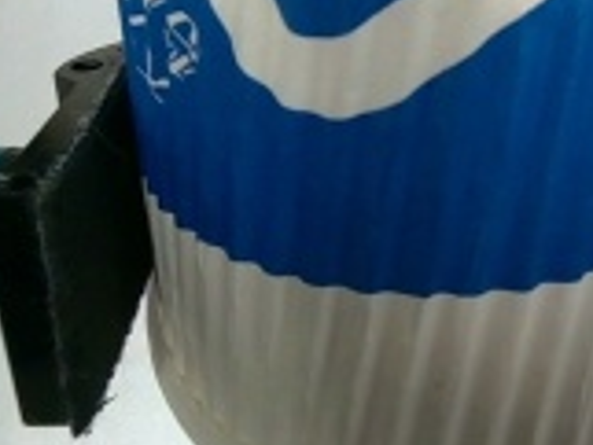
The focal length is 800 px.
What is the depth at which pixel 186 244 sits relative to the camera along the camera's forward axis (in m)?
0.086

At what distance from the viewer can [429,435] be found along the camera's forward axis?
80 mm

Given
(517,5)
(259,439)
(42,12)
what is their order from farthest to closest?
1. (42,12)
2. (259,439)
3. (517,5)

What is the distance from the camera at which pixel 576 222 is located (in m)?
0.071

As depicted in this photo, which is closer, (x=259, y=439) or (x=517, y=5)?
(x=517, y=5)

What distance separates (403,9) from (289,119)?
1.4 centimetres

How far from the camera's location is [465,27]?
2.44 inches

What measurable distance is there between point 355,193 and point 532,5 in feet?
0.072

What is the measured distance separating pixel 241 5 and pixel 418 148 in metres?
0.019

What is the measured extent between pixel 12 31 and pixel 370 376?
5.84 inches

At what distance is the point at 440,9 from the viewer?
61 mm

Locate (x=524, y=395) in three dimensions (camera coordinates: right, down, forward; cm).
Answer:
(2.2, 1.7, 7.8)

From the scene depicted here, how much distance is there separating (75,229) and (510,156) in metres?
0.044

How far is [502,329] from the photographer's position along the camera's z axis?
7.4 cm

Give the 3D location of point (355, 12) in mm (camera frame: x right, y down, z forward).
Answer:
(5, -17, 63)

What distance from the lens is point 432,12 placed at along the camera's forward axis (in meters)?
0.062

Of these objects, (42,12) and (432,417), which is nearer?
(432,417)

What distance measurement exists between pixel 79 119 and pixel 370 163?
0.037 meters

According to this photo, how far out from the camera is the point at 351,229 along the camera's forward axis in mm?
72

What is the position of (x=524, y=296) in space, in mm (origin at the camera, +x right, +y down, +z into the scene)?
(21, 7, 73)

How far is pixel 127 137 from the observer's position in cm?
9.6

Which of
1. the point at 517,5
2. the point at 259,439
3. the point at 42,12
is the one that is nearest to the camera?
the point at 517,5

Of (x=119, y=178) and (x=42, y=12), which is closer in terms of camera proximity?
(x=119, y=178)
